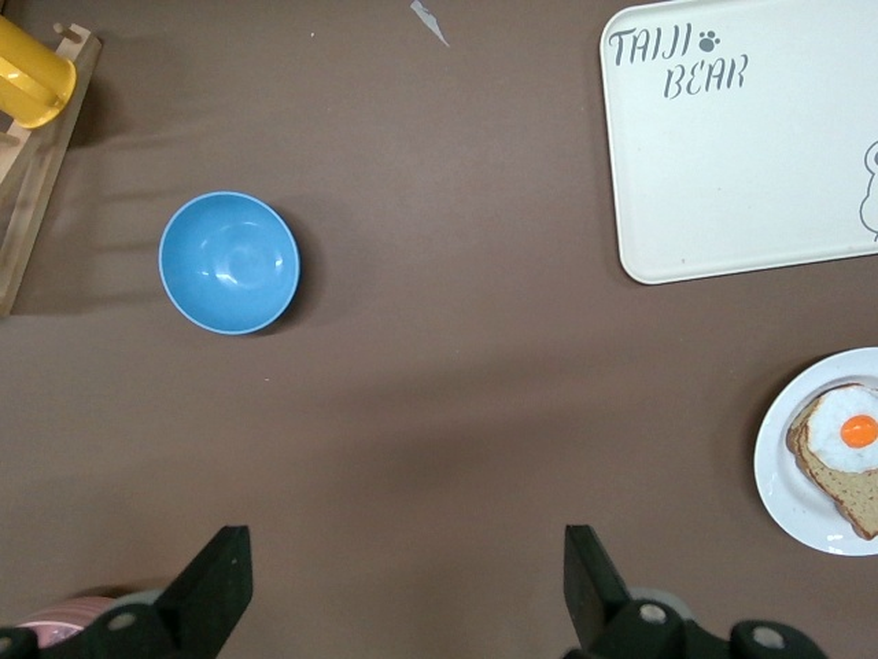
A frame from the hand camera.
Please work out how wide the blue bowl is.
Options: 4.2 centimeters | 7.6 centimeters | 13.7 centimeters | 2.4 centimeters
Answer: 13.7 centimeters
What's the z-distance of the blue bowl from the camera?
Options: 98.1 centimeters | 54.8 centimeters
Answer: 54.8 centimeters
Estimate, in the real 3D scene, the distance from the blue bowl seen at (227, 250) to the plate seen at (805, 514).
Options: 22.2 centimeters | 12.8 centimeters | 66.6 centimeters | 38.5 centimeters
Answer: 66.6 centimeters
